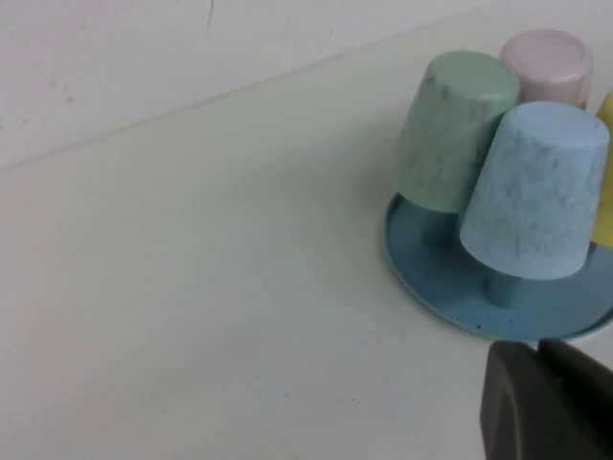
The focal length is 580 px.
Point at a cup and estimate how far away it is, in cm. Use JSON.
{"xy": [552, 61], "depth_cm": 38.2}
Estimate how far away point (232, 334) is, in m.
0.415
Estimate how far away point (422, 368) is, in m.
0.391
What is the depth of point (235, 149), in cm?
57.3
